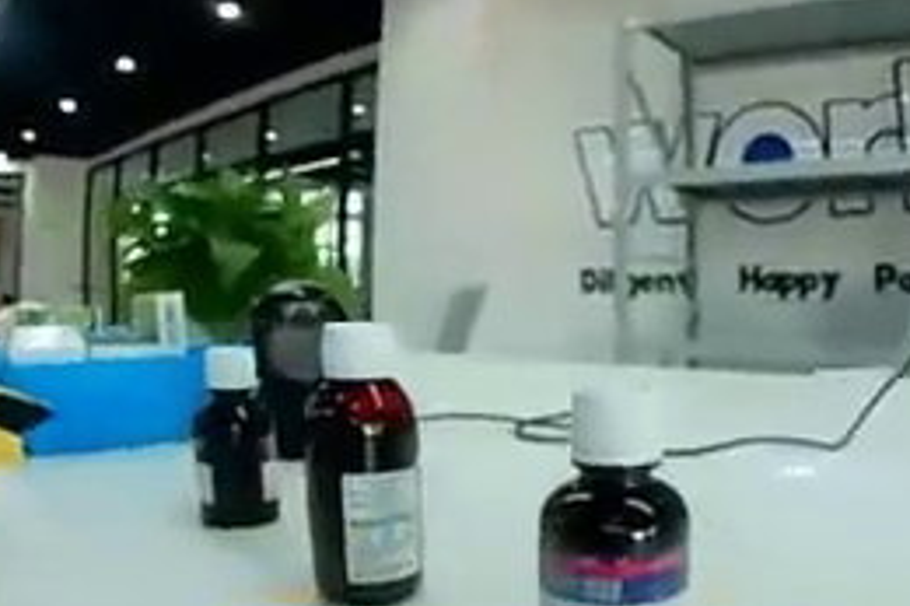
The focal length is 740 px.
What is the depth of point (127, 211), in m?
0.84
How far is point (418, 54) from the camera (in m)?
3.62
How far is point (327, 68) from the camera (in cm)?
478.4
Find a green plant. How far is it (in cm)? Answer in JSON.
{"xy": [218, 239], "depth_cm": 85.5}
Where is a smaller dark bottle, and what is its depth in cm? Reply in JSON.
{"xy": [236, 467], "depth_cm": 37.0}
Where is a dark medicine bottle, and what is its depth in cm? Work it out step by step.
Location: (617, 527)
Edges: (540, 544), (687, 544)
Apparent span = 687 − 540 = 147 px
Actual span ≈ 4.4 cm
Depth = focal length × actual span ÷ apparent span = 740 × 4.4 ÷ 147 = 22.1 cm
